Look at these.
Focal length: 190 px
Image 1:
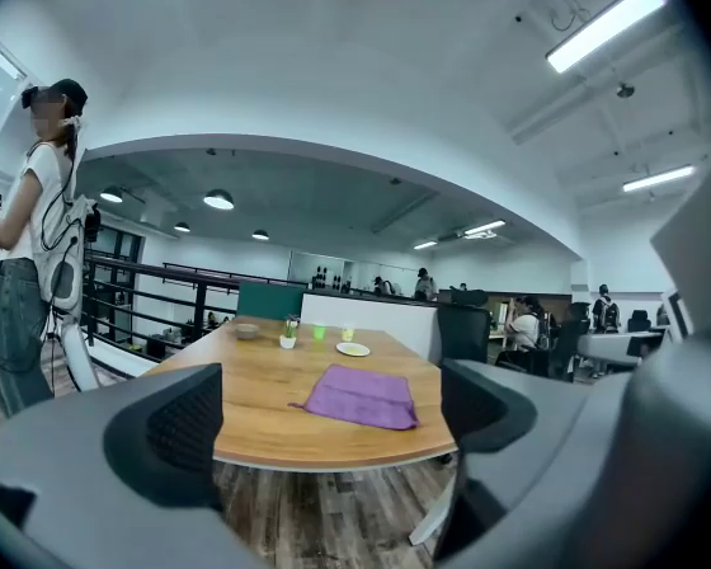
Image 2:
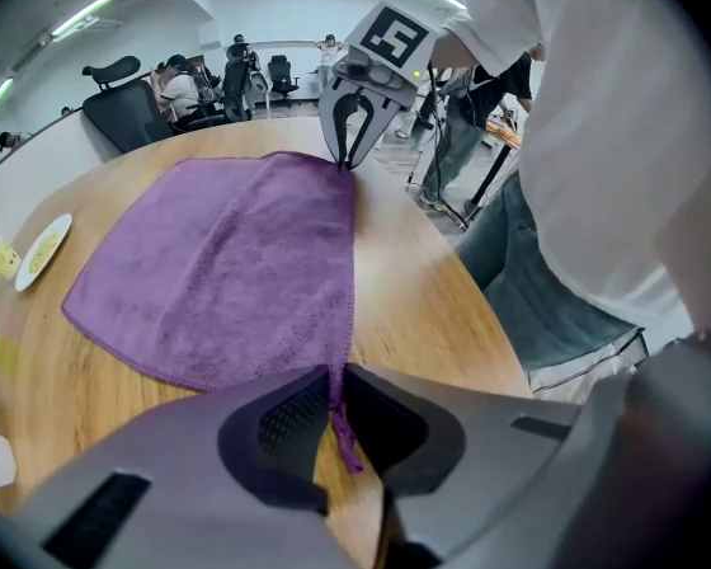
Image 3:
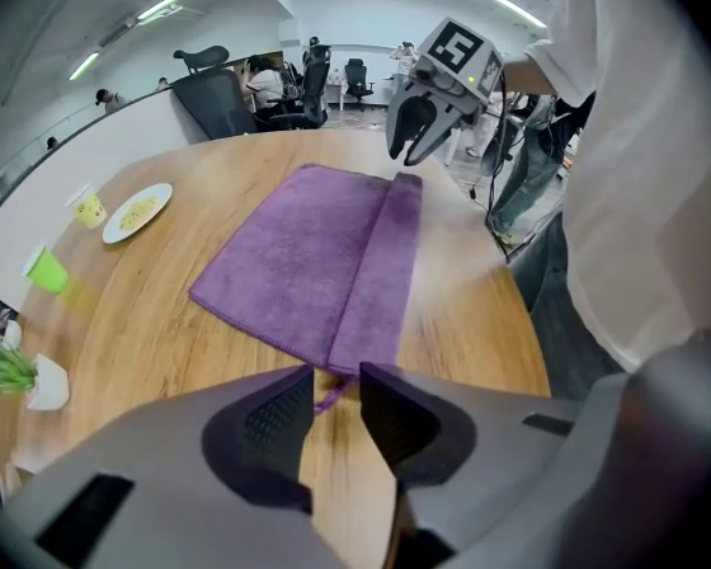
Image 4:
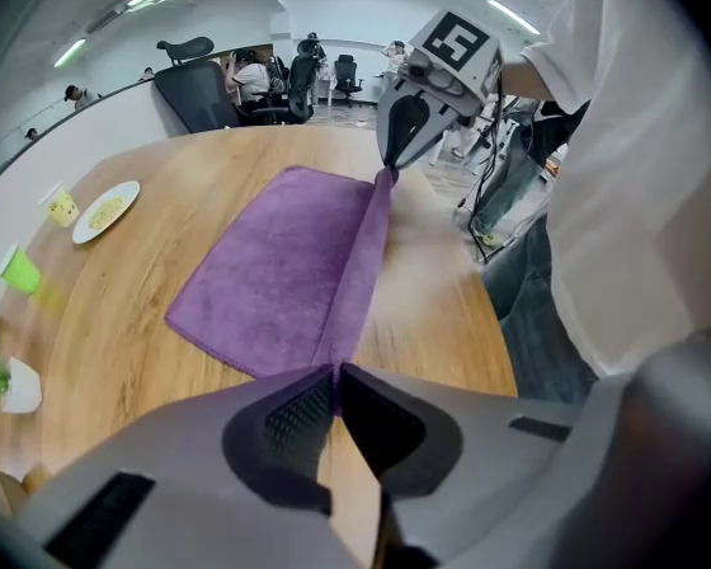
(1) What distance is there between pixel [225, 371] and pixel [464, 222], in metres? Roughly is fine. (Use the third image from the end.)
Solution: 1.9
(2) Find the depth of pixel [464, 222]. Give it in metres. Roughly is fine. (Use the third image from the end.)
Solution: 1.6
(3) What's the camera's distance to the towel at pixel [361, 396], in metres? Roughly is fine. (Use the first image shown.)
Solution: 0.5
